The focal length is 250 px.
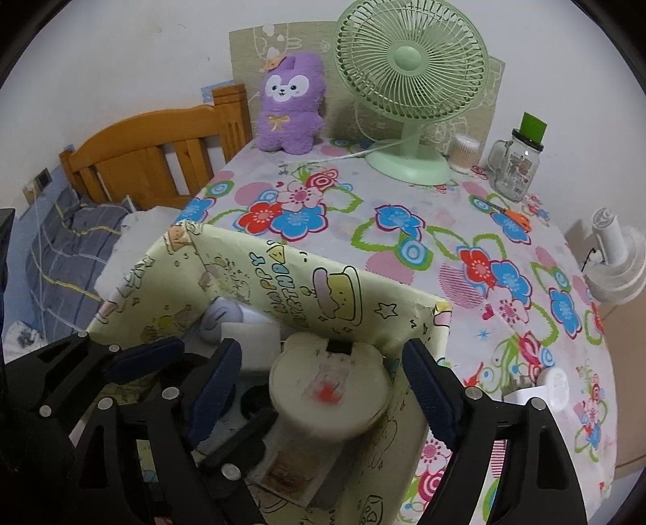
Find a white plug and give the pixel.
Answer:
(541, 390)

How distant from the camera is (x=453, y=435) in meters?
0.057

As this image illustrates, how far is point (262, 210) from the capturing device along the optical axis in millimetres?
329

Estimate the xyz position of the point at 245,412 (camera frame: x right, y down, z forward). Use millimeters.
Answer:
(-58, 104, 163)

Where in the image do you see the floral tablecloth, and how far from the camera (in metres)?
(444, 226), 0.312 metres

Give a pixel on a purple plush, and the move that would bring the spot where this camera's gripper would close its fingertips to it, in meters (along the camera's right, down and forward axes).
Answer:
(291, 105), offset (-0.056, -0.351, 0.247)

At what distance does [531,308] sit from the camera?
22.5cm

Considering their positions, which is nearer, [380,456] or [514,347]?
[380,456]

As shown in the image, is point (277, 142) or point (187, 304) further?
point (277, 142)

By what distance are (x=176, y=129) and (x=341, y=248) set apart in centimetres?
56.2

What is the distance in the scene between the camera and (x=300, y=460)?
12.5 cm

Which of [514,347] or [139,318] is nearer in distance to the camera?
[139,318]

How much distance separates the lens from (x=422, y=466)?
140 mm

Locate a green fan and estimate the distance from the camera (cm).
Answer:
(408,81), 23.0 cm

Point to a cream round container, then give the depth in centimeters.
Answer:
(329, 384), 14.7 centimeters

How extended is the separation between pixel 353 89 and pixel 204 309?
34.9cm

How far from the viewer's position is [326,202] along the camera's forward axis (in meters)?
0.337

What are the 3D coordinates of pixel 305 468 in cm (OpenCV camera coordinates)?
(-1.0, 12.0, 12.2)

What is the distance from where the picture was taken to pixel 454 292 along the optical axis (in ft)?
0.792

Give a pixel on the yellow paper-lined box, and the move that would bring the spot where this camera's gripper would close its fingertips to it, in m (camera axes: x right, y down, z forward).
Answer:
[331, 283], offset (0.005, -0.033, 0.013)

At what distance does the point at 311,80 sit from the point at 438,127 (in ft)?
0.953

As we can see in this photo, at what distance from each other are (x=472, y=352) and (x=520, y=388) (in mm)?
72

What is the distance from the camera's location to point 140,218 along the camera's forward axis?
445 mm
